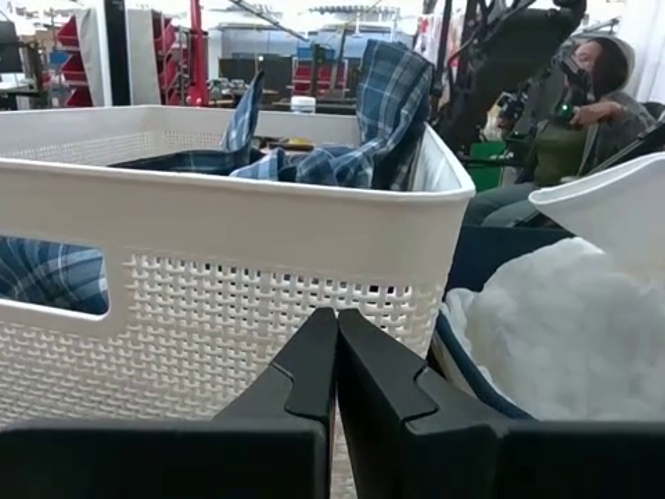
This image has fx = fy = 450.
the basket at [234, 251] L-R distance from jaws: 3.0 cm to the left
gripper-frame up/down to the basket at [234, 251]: 0.9 cm up
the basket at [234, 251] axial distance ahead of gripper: 3.3 cm
